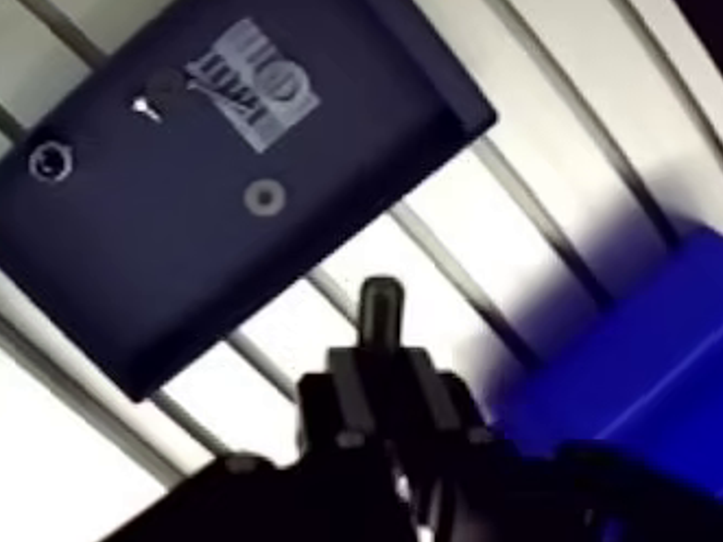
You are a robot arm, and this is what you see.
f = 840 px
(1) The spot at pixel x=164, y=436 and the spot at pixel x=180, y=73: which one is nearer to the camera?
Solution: spot at pixel x=180, y=73
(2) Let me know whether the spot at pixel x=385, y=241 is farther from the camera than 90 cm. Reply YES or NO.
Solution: NO.
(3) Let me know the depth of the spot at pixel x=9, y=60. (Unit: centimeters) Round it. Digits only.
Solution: 34
